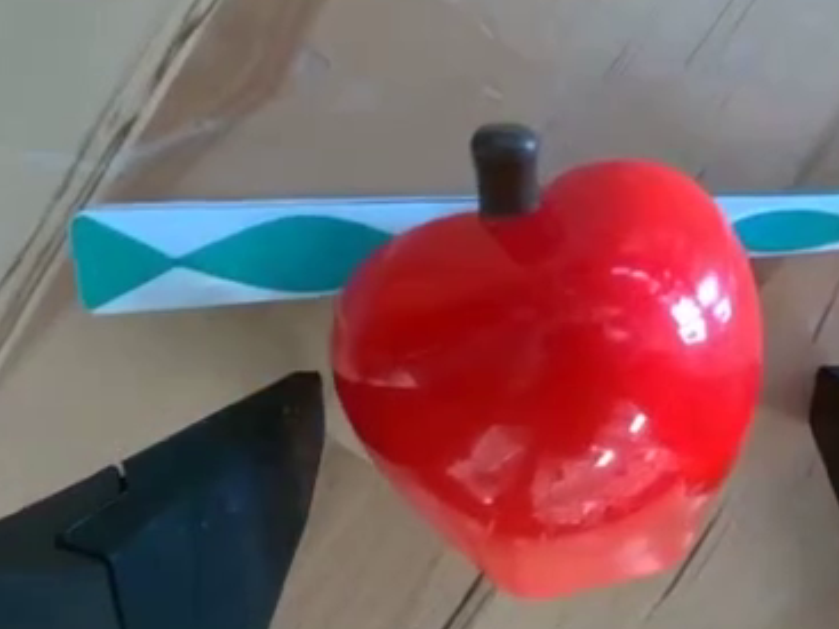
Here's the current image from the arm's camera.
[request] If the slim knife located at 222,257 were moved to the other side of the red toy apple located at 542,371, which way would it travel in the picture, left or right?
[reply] right
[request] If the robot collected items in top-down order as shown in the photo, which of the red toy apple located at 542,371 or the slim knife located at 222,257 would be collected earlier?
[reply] the slim knife
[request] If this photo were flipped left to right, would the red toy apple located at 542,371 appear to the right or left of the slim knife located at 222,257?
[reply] left
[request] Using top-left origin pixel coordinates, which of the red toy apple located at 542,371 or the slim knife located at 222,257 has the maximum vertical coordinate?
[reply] the red toy apple
